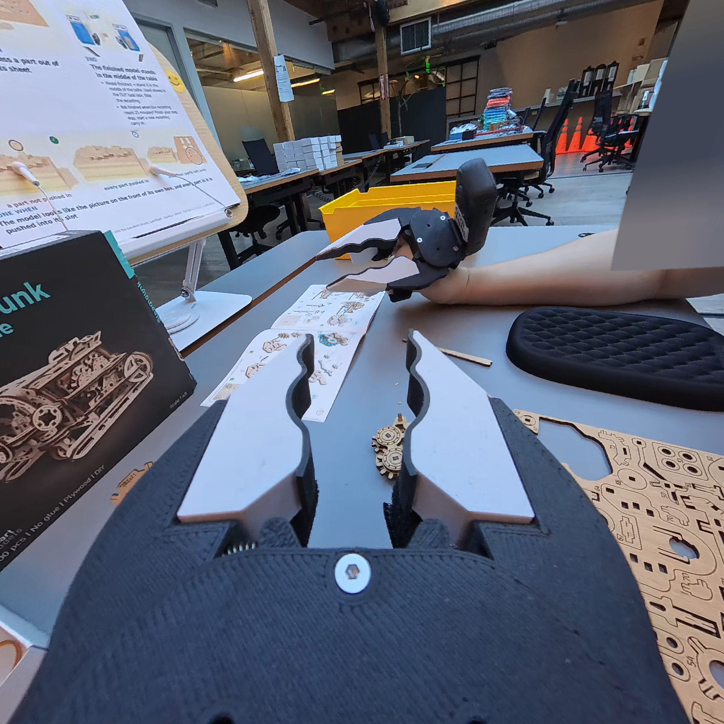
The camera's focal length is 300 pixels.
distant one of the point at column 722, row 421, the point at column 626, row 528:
the point at column 722, row 421
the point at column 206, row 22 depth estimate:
403.6 cm
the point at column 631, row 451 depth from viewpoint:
21.8 cm
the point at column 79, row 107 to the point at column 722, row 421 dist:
65.4 cm
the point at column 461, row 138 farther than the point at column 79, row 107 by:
244.2 cm
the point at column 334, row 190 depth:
400.3 cm
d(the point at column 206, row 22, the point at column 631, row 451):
637.2 cm
